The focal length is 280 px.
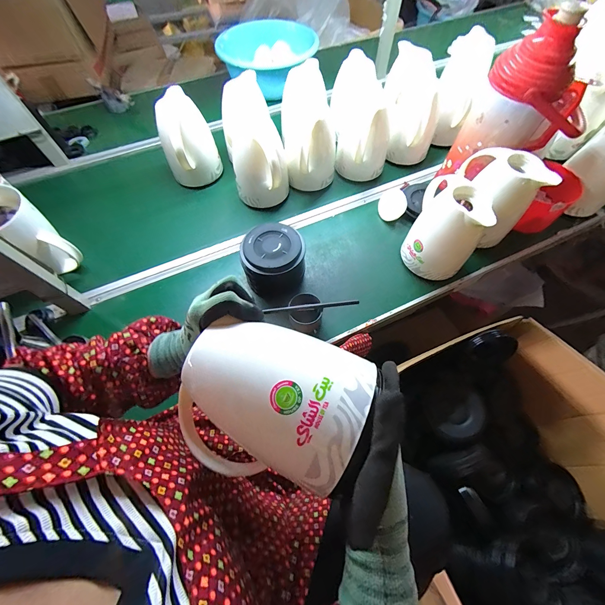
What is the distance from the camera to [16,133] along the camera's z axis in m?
0.693

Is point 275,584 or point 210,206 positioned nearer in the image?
point 275,584

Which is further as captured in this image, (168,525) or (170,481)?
(170,481)

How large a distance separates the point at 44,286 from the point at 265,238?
46.5 cm

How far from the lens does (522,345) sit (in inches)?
29.91

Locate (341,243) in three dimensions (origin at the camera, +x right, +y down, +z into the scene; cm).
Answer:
(10.8, -16.2, 77.1)

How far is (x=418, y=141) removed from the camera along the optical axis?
824 millimetres

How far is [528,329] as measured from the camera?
0.721 meters

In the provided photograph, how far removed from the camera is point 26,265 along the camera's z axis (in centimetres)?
53.2

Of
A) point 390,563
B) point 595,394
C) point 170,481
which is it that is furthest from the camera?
point 595,394

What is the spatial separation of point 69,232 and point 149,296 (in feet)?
1.013

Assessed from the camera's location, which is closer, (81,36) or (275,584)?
(275,584)

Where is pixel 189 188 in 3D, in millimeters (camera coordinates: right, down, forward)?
(-333, -335, 818)

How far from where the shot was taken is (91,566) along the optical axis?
0.205m

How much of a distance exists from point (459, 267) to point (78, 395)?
0.758 meters

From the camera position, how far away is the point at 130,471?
25.6 centimetres

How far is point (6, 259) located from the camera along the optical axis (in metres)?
0.505

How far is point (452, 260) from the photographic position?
64.7 centimetres

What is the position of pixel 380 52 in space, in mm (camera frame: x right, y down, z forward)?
(293, -941, 1049)

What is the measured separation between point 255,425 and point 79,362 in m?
0.237

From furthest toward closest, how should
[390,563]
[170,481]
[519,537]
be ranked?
[519,537] → [170,481] → [390,563]

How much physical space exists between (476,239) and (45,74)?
1289 millimetres

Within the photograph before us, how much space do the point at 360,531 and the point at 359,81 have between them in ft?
3.628
